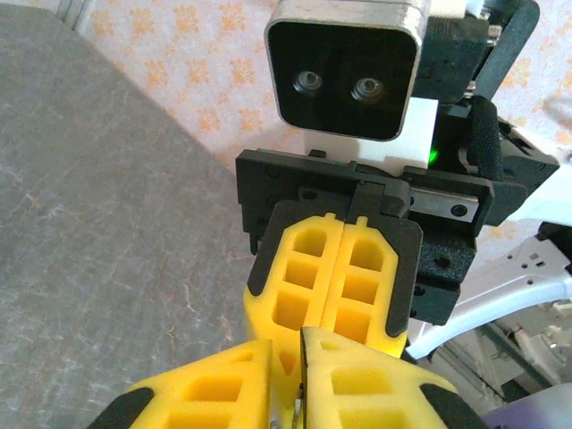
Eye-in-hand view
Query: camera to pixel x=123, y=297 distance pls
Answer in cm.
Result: roughly 38.9 centimeters
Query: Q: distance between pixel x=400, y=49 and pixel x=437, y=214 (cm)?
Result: roughly 7.3 centimeters
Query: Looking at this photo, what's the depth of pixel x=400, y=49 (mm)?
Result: roughly 88 millimeters
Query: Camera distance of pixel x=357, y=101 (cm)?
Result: roughly 10.7 centimeters
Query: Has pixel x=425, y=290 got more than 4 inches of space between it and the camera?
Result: yes
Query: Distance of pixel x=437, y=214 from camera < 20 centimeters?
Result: yes
